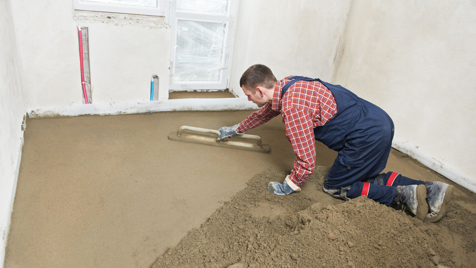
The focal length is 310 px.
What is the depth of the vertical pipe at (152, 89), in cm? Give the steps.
Opposite edges: (152, 78), (151, 100)
True size: about 23.1 cm
Apparent size = sqrt((152 - 151)^2 + (100 - 78)^2) = 22 px
Distance = focal length * true size / apparent size = 310 * 23.1 / 22 = 325.5 cm
